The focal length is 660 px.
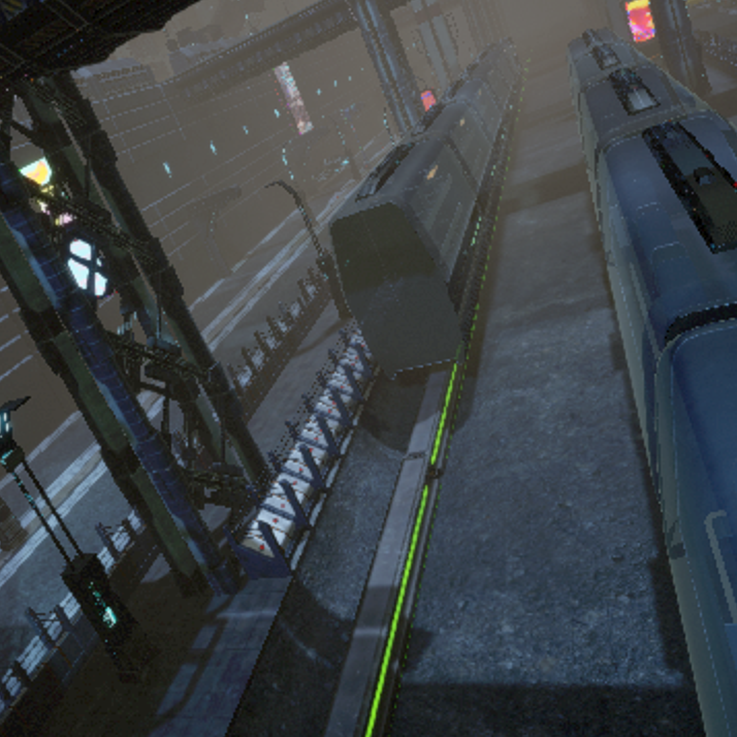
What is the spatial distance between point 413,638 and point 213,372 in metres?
6.31

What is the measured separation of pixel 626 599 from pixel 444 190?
13.2 m

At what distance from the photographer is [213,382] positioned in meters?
13.9

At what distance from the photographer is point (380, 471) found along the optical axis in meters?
16.7

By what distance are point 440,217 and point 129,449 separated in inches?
568

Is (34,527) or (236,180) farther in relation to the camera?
(236,180)

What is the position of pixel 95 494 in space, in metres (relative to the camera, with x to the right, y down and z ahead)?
(-8.20, 3.68, 19.52)

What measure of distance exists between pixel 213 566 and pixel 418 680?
13.8 ft

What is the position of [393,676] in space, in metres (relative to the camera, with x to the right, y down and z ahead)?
(0.31, 4.94, 11.69)

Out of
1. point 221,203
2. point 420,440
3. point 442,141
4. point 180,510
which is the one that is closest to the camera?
point 180,510

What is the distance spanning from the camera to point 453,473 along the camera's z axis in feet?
53.0

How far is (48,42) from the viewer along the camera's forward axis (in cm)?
893

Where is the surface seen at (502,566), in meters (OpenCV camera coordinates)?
(2.38, 3.56, 13.20)

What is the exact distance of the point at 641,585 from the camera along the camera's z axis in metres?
11.8

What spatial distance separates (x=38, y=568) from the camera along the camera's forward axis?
16980mm

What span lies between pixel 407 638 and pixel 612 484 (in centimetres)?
505

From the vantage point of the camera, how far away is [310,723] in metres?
11.4

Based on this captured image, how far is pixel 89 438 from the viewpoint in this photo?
2376 cm

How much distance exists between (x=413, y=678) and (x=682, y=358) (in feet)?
24.9

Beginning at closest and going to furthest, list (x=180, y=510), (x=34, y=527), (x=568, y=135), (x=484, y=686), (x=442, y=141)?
(x=484, y=686) < (x=180, y=510) < (x=34, y=527) < (x=442, y=141) < (x=568, y=135)

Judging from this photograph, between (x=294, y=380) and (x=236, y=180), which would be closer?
(x=294, y=380)

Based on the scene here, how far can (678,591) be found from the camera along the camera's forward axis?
11515mm

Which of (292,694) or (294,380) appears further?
(294,380)
